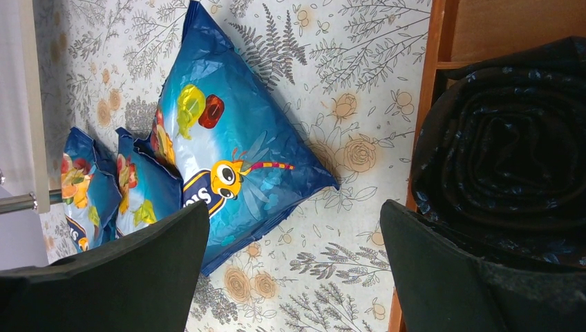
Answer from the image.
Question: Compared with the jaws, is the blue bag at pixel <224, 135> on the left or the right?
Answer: left

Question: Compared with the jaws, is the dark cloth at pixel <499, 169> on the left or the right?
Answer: right

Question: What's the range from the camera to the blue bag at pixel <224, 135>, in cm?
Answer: 24.9 centimeters

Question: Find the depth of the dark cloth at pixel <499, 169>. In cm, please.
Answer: 15.5 centimeters

